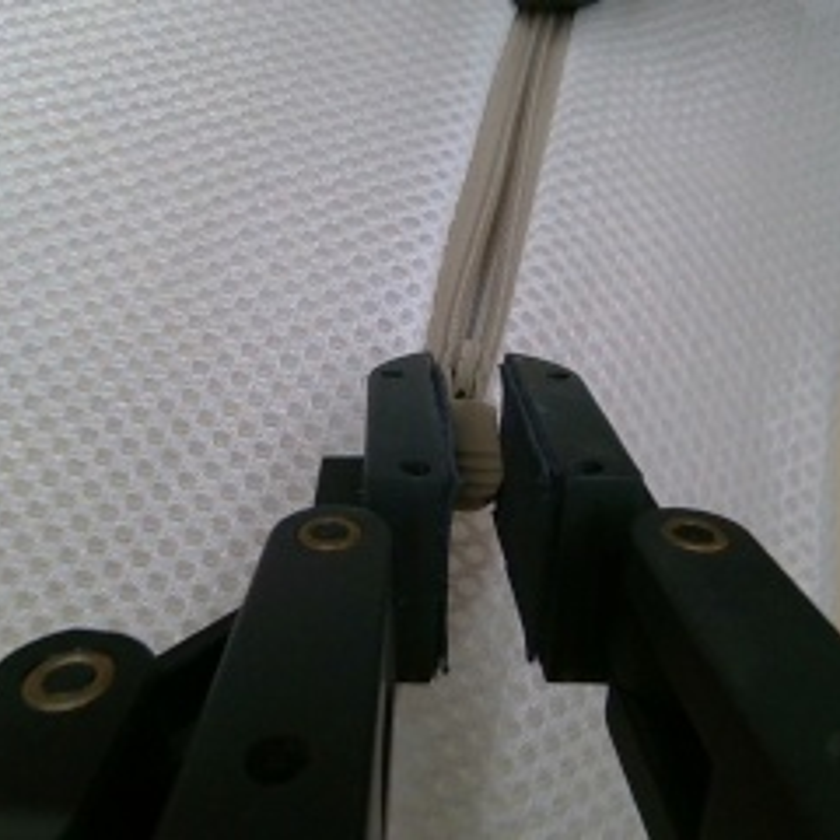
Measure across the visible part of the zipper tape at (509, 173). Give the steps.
Actual span ≈ 1.5 cm
Edge pixels: (448, 244), (521, 256)
Span in the image = √((521 - 448)² + (256 - 244)²) = 74 px
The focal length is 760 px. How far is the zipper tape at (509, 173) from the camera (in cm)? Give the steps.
Depth = focal length · actual span / span in the image = 760 · 1.5 / 74 = 15.4 cm
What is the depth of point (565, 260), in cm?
15.6
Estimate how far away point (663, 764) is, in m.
0.070
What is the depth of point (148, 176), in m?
0.145
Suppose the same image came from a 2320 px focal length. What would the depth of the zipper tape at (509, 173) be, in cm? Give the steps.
Depth = focal length · actual span / span in the image = 2320 · 1.5 / 74 = 47.0 cm
